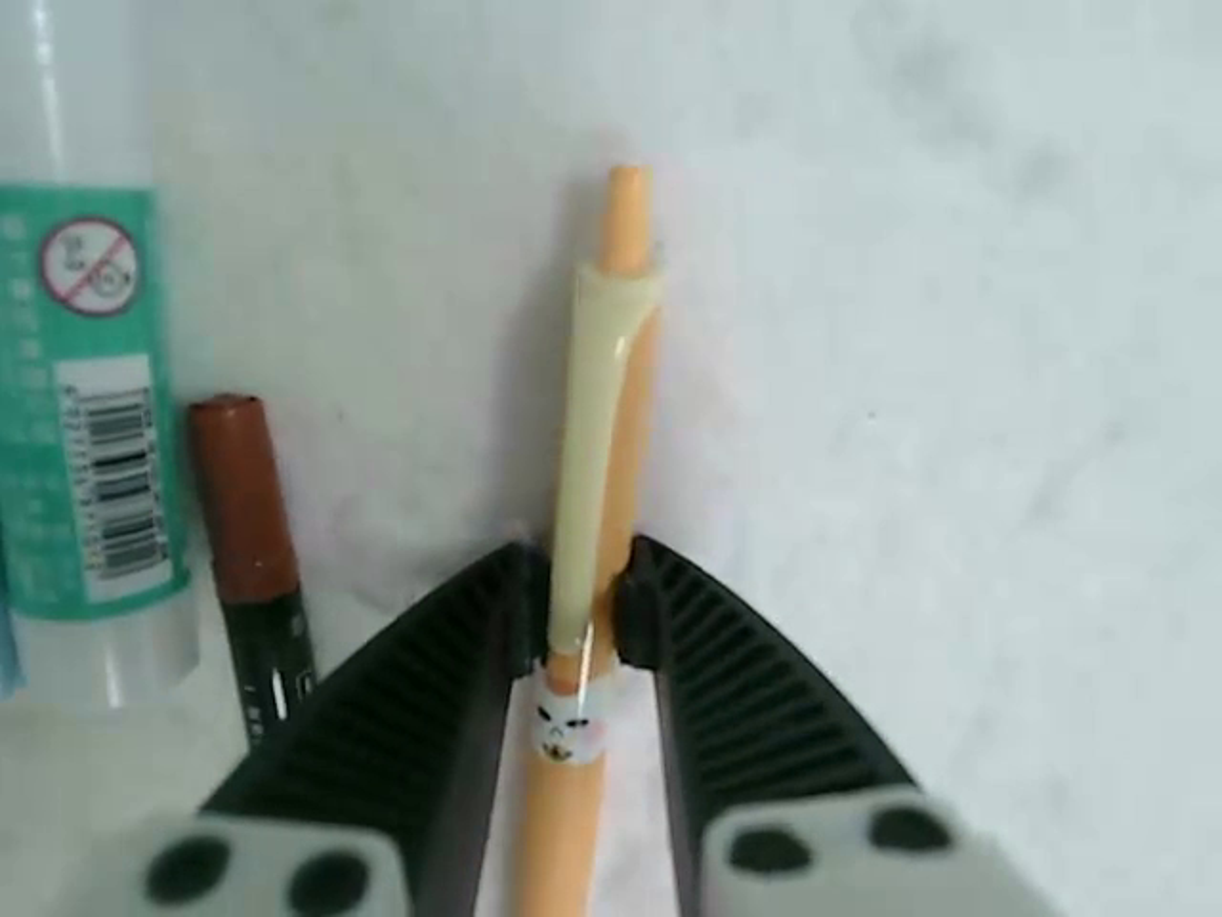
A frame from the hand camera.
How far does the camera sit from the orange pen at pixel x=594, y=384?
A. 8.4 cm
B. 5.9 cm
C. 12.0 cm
C
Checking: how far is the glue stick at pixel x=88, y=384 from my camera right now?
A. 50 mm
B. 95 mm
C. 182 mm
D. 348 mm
B
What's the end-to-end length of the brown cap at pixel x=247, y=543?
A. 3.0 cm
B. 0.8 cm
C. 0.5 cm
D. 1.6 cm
A
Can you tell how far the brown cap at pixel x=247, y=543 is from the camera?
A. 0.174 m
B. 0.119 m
B
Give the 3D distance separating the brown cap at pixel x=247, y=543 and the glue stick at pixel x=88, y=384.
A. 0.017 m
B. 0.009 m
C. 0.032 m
C
